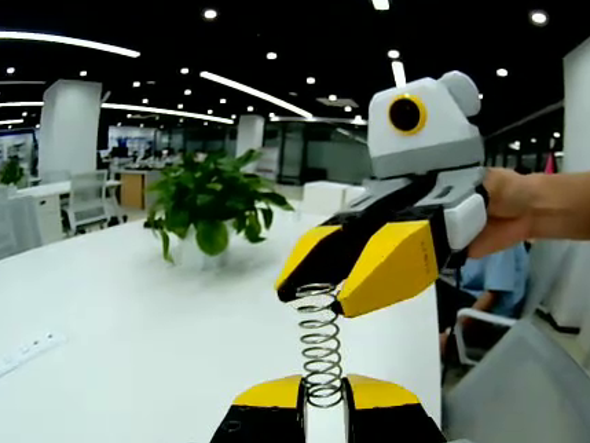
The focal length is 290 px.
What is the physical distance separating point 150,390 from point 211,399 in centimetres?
8.7

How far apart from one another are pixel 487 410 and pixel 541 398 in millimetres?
77

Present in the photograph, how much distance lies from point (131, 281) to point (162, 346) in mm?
280

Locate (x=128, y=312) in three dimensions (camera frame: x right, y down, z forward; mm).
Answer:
(-327, 170, 479)

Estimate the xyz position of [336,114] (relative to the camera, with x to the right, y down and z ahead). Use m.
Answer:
(0.829, -2.233, 5.751)

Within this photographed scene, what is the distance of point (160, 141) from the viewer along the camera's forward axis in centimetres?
585.1

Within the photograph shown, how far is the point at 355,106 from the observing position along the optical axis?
5.691m

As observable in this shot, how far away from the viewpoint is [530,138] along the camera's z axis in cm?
383.6

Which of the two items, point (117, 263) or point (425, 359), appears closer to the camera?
point (425, 359)

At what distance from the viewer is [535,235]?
0.625 feet

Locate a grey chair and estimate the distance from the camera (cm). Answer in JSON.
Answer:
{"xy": [527, 414], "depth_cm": 17.2}

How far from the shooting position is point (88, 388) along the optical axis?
0.274m

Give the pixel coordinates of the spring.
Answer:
(319, 344)

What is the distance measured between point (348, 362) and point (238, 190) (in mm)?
435

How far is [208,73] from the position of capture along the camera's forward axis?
15.704 feet

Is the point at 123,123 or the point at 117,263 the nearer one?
the point at 117,263

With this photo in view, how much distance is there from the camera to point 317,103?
225.26 inches

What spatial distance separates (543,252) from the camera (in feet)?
3.037

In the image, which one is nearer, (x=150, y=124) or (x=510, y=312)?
(x=510, y=312)
